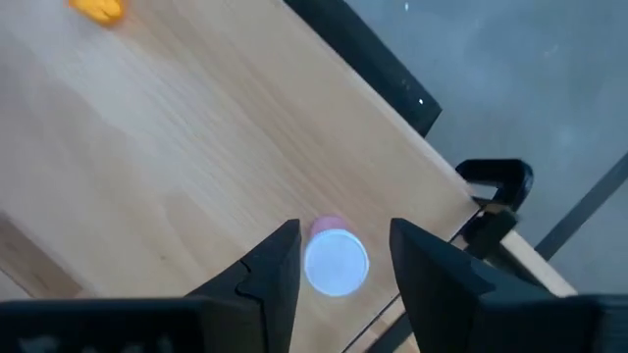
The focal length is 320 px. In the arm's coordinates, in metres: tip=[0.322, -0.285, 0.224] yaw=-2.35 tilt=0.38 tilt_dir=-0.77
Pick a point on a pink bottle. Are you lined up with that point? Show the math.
Pink bottle: at (335, 260)
Spot straight below the gripper: (338, 210)
Gap right in the image ≈ -0.004 m
Gap up in the image ≈ -0.014 m
Image right, in the arm's axes = (cos(yaw), sin(yaw)) = (cos(-2.35), sin(-2.35)) = (-0.703, -0.711)
Image up, in the arm's axes = (-sin(yaw), cos(yaw)) = (0.711, -0.703)
Move = gap right × image right + gap up × image up = -0.004 × (-0.703, -0.711) + (-0.014) × (0.711, -0.703) = (-0.007, 0.013) m
Goal = tip + move = (0.322, -0.285) + (-0.007, 0.013) = (0.315, -0.272) m
Distance to move = √((-0.007)² + 0.013²) = 0.015 m
Lined up (within 0.02 m)? 0.015 < 0.02, so yes
